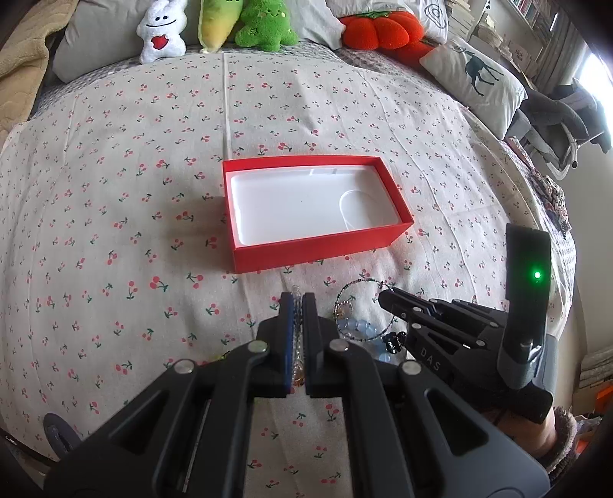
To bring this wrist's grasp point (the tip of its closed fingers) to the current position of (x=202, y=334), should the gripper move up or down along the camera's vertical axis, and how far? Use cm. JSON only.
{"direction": "down", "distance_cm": 4.5}

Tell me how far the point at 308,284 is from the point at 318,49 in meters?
0.68

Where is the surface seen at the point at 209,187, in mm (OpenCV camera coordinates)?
(-97, -61, 246)

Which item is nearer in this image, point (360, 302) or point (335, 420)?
point (335, 420)

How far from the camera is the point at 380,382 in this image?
58 mm

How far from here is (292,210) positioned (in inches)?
8.71

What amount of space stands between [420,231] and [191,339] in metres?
0.29

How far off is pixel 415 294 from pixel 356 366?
0.681ft

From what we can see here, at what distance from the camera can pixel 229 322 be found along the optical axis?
0.19 m

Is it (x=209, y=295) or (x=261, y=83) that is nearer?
(x=209, y=295)

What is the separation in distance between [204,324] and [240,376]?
5.48 inches

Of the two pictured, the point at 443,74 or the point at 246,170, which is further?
the point at 443,74

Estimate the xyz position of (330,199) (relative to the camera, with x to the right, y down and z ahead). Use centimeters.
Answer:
(3.5, -4.3, 23.7)

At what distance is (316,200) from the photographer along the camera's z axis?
0.23 metres

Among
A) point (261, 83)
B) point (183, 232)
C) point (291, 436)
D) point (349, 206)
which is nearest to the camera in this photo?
point (291, 436)

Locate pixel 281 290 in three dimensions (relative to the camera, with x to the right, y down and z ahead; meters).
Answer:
(-0.014, 0.046, 0.219)

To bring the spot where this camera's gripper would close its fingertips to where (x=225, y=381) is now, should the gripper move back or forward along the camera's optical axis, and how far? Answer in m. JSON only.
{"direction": "back", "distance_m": 0.071}

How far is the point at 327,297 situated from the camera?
0.22m

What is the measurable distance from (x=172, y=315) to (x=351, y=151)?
29.8 cm

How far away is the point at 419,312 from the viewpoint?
0.524 feet

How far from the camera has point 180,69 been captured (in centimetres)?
29.0

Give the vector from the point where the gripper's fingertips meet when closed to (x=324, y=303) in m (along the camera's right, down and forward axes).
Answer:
(0.027, 0.025, 0.089)

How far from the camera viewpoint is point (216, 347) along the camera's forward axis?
0.585 feet

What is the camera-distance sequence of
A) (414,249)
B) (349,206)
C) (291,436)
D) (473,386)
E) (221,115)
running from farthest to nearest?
1. (221,115)
2. (414,249)
3. (349,206)
4. (291,436)
5. (473,386)

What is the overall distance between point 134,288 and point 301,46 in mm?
714

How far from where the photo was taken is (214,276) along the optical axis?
0.21 metres

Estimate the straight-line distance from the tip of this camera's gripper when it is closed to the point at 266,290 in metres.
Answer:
0.09
